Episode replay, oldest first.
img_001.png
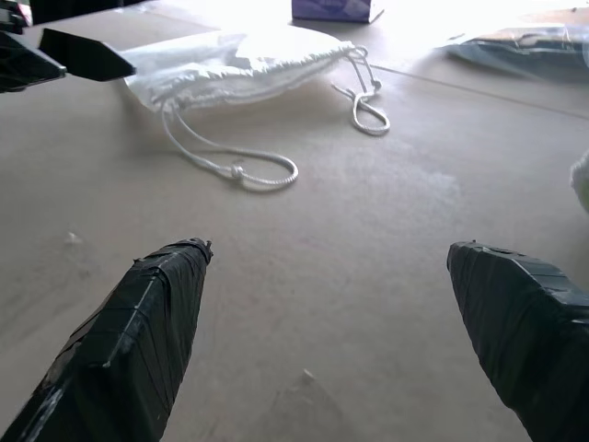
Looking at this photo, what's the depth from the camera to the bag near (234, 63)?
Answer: 0.296 metres
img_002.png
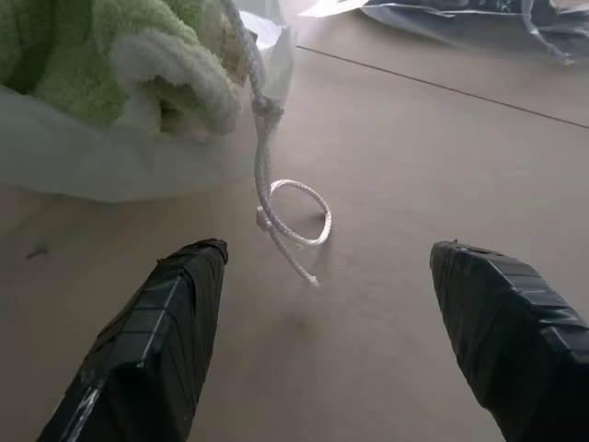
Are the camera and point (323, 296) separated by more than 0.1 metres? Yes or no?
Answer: yes
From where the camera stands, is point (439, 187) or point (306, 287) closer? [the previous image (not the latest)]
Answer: point (306, 287)
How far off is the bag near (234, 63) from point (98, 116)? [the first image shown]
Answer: 0.120 metres
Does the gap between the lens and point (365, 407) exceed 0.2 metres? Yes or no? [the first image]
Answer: no
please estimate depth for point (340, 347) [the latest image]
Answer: 0.138 metres
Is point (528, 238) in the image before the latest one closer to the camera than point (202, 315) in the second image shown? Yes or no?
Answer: no
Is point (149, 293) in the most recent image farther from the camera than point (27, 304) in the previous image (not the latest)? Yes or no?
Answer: no
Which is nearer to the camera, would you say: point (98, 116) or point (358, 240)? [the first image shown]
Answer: point (358, 240)
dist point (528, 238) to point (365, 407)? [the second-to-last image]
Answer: 0.124 metres
